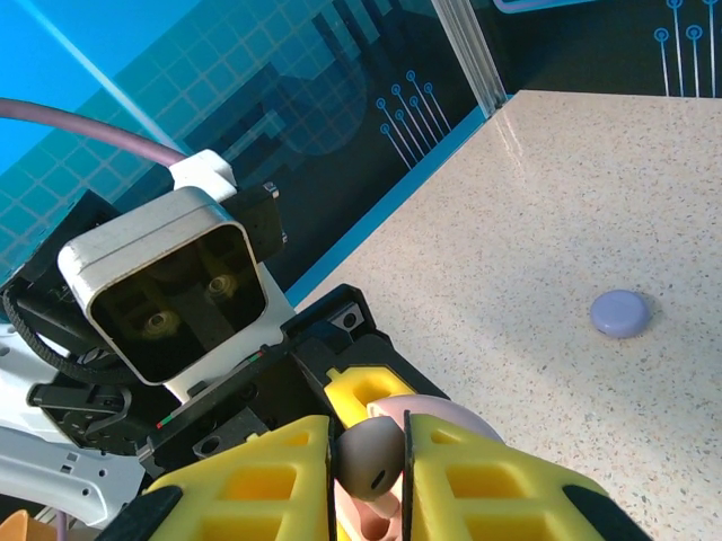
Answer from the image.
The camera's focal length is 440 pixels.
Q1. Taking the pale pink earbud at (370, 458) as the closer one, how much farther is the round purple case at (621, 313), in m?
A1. About 0.329 m

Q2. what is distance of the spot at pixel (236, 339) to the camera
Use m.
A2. About 0.160 m

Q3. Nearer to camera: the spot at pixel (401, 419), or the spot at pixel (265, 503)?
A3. The spot at pixel (265, 503)

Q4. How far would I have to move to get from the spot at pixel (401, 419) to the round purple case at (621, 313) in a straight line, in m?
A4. About 0.383 m

